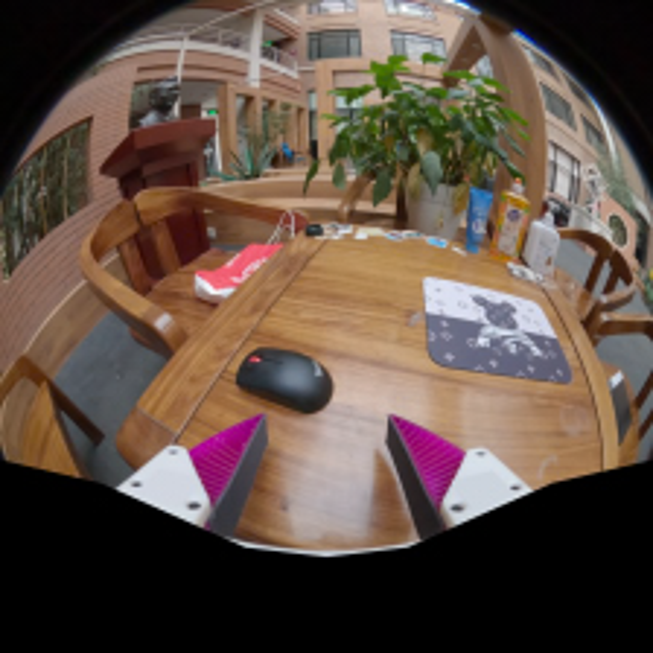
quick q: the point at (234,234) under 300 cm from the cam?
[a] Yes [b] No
a
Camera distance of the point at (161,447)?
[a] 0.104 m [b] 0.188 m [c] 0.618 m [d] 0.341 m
b
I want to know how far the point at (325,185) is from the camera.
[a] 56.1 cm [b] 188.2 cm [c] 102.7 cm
b
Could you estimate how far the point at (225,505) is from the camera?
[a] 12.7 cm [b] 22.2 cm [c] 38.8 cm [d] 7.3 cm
d
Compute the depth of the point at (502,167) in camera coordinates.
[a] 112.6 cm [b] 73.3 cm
a
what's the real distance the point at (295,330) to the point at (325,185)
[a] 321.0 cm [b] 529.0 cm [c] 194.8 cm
c
